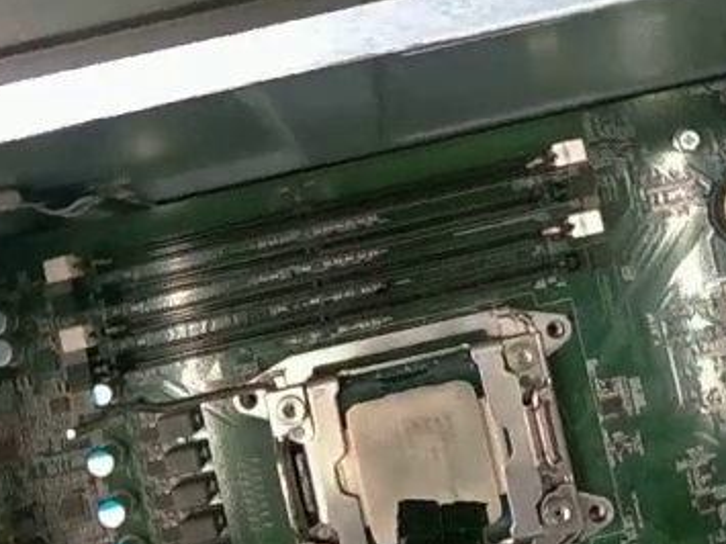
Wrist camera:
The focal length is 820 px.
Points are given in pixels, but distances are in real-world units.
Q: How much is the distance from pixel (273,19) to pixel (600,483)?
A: approximately 193 millimetres
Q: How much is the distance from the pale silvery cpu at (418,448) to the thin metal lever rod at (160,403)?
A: approximately 78 millimetres
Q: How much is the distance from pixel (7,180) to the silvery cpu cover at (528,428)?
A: approximately 155 millimetres
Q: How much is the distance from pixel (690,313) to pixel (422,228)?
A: approximately 85 millimetres
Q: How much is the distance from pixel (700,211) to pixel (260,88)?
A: approximately 183 millimetres
